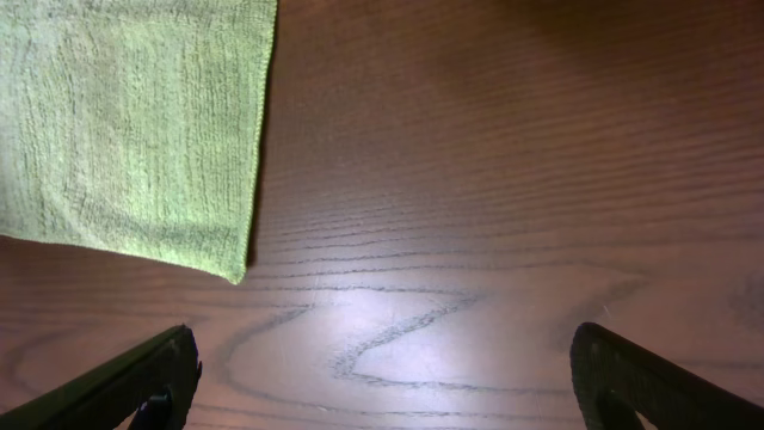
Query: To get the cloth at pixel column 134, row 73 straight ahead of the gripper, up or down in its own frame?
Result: up
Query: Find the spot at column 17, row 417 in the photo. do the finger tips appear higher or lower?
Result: higher
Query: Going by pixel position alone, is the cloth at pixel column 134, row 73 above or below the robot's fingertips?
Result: above
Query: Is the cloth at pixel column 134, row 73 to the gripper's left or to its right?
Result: left
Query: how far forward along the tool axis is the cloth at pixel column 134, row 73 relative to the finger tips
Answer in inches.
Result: 7.3 in
